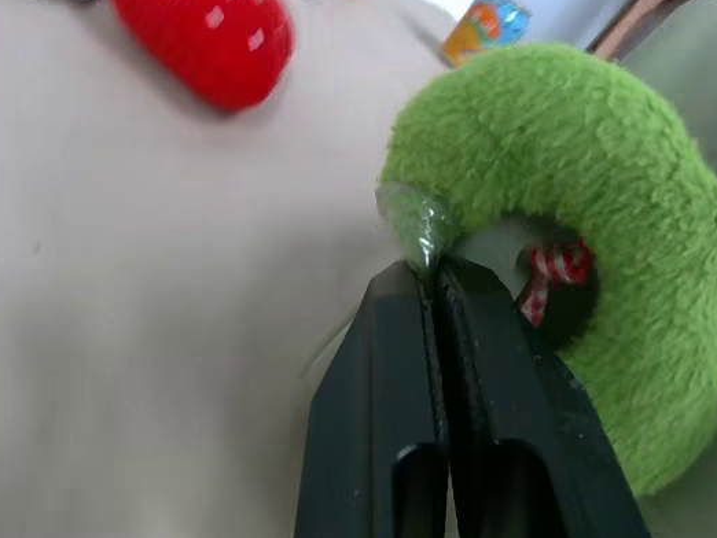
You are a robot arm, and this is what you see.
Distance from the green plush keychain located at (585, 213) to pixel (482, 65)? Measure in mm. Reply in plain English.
Pixel (482, 65) and the green plush keychain located at (585, 213) sit about 31mm from each other.

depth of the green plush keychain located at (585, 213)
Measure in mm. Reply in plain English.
The distance from the camera to the green plush keychain located at (585, 213) is 89mm.

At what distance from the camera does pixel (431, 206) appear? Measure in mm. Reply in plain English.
The distance between the lens and pixel (431, 206) is 93mm.

